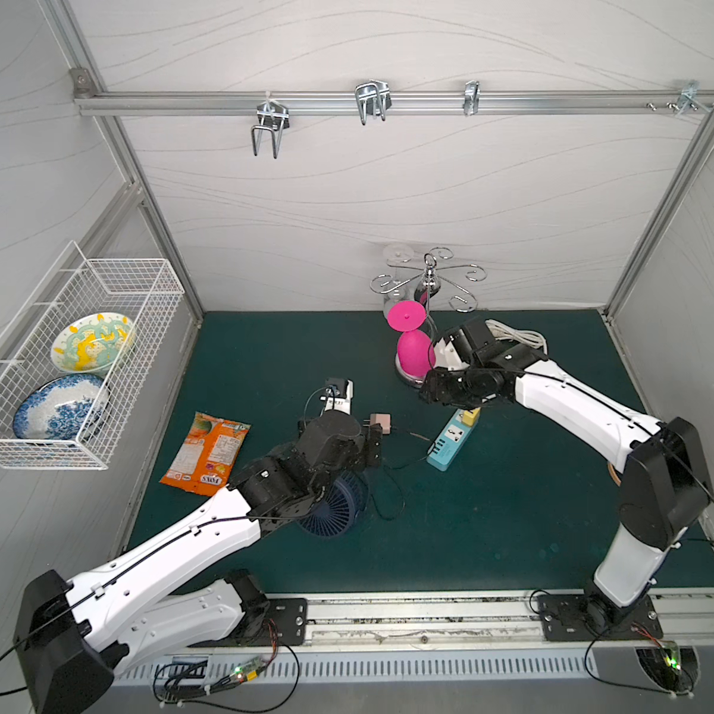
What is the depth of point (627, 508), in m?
0.507
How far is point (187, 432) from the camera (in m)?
0.971
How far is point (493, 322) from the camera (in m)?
1.192
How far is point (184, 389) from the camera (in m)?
1.072
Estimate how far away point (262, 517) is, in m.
0.497
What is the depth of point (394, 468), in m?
0.933
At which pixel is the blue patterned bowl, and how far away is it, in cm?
(63, 407), 64.2 cm
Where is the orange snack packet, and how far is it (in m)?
(209, 450), 0.935 m
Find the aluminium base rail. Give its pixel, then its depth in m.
(337, 620), 0.764 m
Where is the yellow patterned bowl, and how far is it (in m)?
(91, 343), 0.715 m
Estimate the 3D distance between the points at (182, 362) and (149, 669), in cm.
69.7
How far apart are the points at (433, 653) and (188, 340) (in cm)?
97.1
